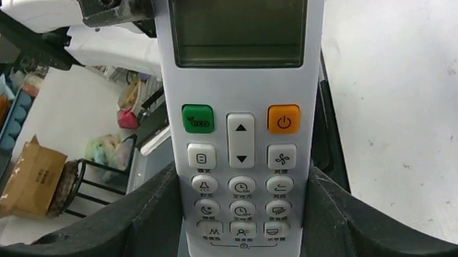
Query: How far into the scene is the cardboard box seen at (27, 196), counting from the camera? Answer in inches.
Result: 73.3 in
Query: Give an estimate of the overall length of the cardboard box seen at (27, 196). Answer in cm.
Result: 37.3 cm
